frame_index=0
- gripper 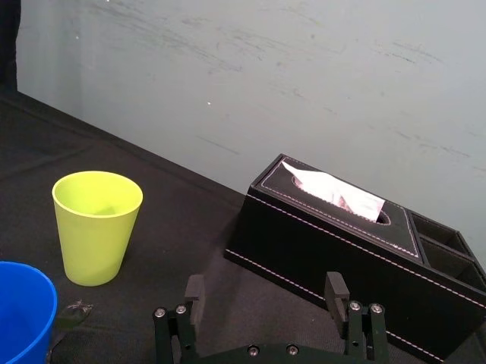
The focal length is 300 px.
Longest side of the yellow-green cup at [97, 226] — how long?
approx. 96 millimetres
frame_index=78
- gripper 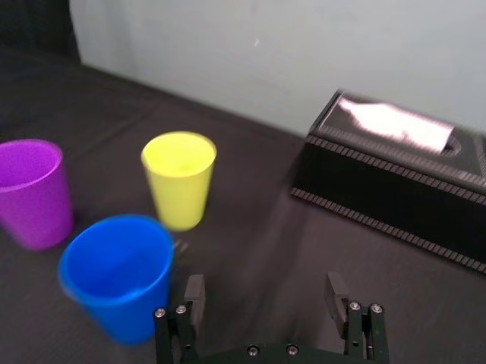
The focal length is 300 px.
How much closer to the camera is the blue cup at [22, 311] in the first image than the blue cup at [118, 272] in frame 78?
63 millimetres
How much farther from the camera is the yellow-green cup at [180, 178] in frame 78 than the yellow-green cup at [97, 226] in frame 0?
37 millimetres
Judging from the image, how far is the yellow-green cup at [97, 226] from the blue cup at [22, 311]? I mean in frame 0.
approx. 65 millimetres
